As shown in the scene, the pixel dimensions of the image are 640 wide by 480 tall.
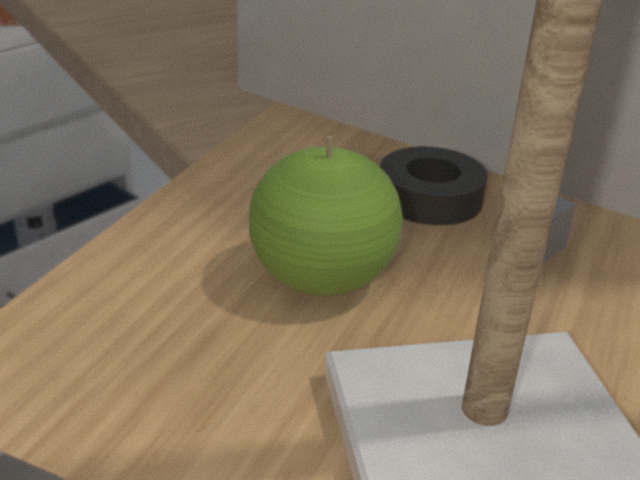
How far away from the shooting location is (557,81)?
236 millimetres

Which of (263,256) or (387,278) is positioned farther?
(387,278)

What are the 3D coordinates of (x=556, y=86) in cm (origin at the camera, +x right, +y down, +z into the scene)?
(6.8, -4.4, 23.7)

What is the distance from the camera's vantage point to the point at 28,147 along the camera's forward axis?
4.352ft

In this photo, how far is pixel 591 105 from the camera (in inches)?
18.32

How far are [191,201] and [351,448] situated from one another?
0.707 feet

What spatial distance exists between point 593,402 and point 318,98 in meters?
0.32

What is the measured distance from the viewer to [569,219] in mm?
435

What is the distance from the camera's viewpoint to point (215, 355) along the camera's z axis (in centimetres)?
35.9

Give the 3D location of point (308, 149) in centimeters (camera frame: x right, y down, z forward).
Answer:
(-0.5, -4.3, 38.6)

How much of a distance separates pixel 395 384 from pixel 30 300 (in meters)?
0.18

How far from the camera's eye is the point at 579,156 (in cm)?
48.3

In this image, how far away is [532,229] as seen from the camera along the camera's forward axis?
26.2cm

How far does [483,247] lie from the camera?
444mm

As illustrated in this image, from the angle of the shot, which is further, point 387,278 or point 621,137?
point 621,137

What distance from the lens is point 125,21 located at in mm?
744

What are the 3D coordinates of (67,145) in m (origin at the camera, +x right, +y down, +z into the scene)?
(-0.427, -0.160, 1.383)

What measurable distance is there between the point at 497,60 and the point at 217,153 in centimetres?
18.3

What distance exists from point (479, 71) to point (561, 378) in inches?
8.97

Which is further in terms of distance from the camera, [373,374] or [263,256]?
[263,256]

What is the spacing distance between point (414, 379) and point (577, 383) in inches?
2.61

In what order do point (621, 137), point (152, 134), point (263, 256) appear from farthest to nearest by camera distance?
point (152, 134) → point (621, 137) → point (263, 256)

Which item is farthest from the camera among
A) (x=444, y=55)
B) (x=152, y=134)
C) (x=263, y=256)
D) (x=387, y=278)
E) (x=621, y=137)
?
(x=152, y=134)
